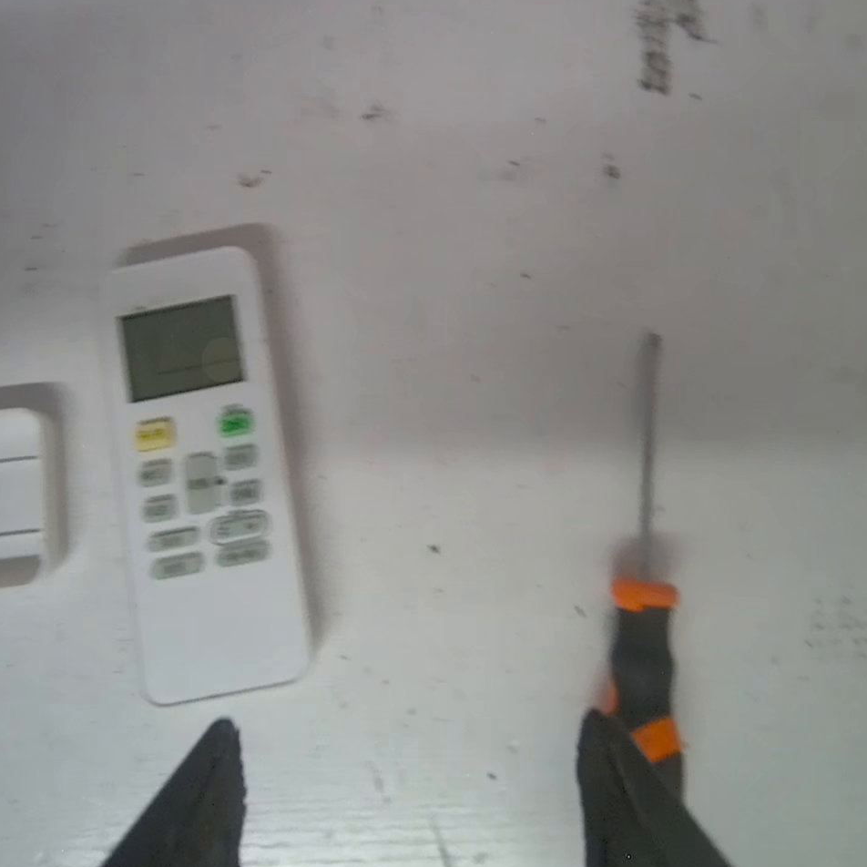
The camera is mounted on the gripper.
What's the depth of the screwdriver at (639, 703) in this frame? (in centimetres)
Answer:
Approx. 18.4 cm.
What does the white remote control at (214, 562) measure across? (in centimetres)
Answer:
Approx. 5.3 cm.
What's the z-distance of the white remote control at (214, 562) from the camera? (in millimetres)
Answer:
Approx. 188 mm.
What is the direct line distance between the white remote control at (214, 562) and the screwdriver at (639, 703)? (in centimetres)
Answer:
Approx. 13.4 cm.
